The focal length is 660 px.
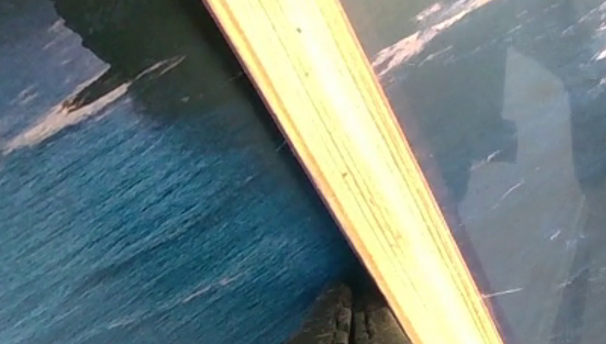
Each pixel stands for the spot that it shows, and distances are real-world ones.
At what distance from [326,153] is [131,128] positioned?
0.117 feet

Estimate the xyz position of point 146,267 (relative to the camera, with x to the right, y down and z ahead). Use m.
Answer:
(-0.031, 0.019, 0.134)

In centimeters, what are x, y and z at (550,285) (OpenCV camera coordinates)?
(6.3, 2.9, 16.1)

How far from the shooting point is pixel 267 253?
0.457 ft

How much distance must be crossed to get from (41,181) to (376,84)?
6.4 cm

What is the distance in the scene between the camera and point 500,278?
156mm

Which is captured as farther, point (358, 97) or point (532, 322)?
point (532, 322)

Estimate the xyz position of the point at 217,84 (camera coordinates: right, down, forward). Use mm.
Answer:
(-15, -16, 123)

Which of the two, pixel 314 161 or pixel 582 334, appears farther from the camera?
pixel 582 334

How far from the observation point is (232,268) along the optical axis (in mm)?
138

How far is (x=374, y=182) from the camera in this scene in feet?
0.409

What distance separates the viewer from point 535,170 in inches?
5.77

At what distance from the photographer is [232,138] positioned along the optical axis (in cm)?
12.8

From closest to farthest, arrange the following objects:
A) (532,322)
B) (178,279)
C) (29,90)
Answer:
(29,90), (178,279), (532,322)

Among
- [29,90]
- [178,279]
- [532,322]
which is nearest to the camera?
[29,90]

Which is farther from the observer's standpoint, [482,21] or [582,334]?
[582,334]

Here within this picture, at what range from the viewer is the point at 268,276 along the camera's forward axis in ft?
0.464

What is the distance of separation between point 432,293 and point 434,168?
0.027 metres

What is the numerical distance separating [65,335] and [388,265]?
0.220 feet

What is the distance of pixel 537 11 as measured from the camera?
0.433 feet

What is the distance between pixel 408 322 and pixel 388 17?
6.3 centimetres

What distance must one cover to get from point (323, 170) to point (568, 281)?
8.2 centimetres

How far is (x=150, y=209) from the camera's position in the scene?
5.08 inches
